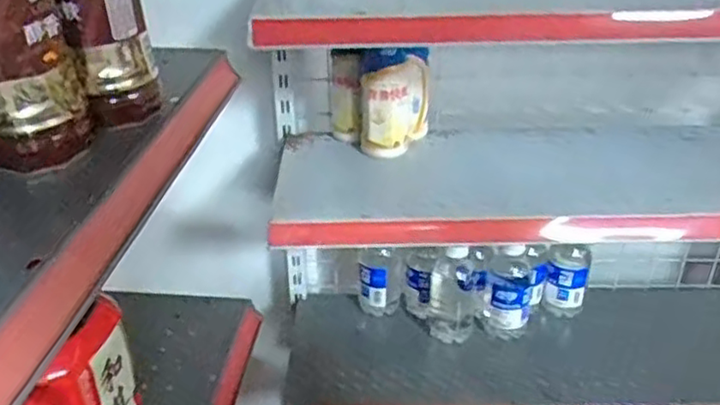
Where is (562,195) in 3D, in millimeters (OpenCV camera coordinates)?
(329, -12, 1113)

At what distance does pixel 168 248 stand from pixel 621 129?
2.596 feet

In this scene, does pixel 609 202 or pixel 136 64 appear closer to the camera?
pixel 136 64

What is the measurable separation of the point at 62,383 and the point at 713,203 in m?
1.029

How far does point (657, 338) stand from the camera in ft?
3.955

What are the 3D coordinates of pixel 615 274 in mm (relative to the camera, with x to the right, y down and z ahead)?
(452, 127, 1214)

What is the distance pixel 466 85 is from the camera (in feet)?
3.513

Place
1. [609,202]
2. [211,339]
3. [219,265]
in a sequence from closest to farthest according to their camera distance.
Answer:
1. [211,339]
2. [609,202]
3. [219,265]

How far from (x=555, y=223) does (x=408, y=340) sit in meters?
0.406

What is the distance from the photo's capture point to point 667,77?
105.8 cm

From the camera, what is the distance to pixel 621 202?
1126 mm

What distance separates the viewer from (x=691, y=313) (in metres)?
1.201

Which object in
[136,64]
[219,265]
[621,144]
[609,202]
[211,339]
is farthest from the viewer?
[219,265]

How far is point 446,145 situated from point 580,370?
49.0 cm

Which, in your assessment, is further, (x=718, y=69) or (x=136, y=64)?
(x=718, y=69)

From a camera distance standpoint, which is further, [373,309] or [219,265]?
[219,265]

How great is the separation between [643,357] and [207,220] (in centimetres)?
81.3

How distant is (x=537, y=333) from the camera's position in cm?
115.0

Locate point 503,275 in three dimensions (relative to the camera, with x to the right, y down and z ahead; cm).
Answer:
(22.7, 11.6, 108.6)

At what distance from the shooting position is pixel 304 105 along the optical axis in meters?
1.073

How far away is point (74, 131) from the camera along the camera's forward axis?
1.388 feet

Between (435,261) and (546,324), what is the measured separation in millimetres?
241

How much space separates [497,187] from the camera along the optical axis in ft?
3.595
